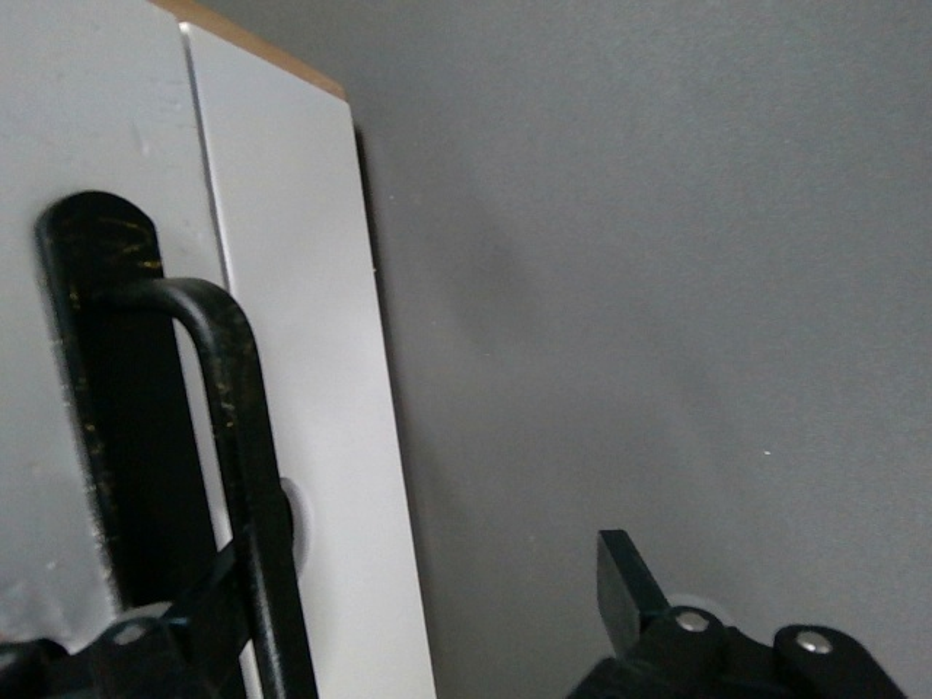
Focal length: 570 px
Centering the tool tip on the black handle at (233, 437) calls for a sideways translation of 1.5 in to the left.
